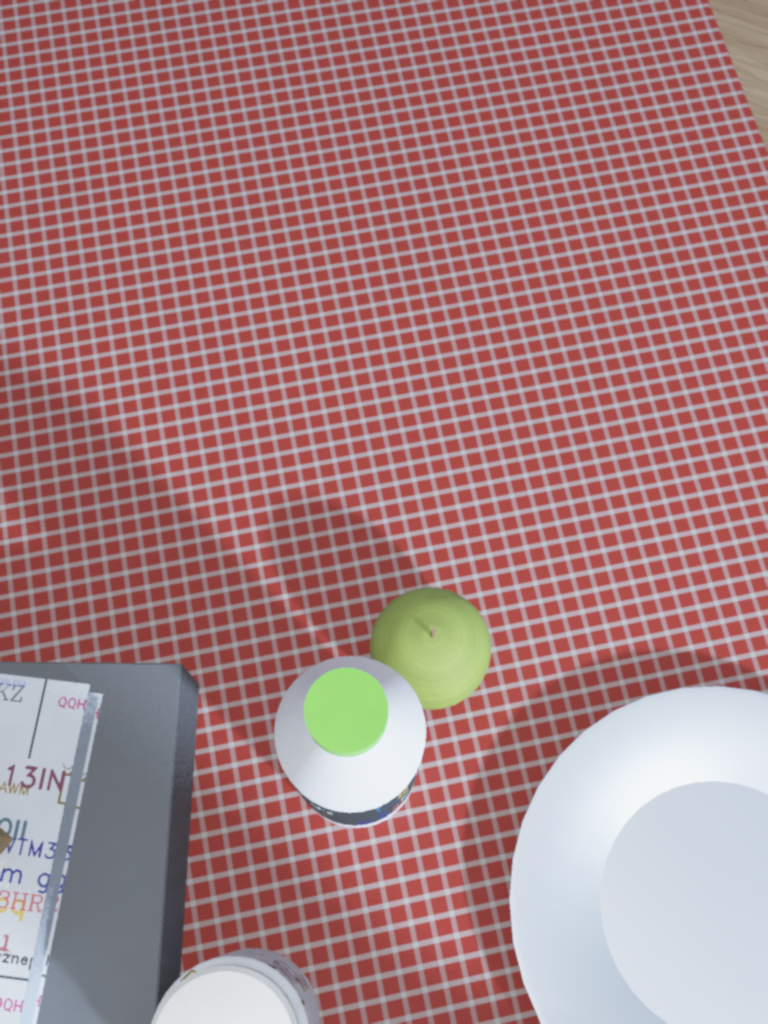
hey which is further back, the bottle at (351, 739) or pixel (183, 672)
pixel (183, 672)

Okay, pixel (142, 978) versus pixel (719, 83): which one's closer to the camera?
pixel (142, 978)

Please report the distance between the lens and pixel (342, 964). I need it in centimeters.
52.0 centimeters

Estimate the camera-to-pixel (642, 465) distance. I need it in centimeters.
60.4 centimeters

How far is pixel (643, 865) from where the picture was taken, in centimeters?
53.1 centimeters

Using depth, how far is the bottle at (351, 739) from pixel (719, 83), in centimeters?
51.2 centimeters

